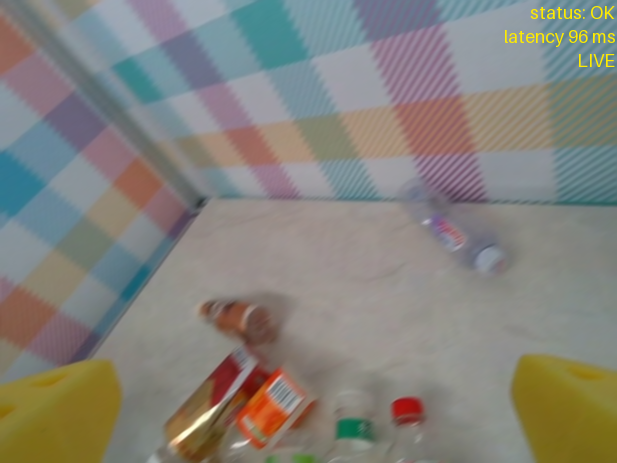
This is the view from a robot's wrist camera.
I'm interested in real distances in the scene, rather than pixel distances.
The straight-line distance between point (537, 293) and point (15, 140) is 0.859 meters.
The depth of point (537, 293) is 0.435 meters.
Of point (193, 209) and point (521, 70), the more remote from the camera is point (193, 209).
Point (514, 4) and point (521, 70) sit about 0.067 meters from each other.
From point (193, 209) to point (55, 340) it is 0.408 meters.
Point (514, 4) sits 0.360 meters from the camera.
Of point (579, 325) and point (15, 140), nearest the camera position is point (579, 325).
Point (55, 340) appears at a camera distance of 0.776 meters.
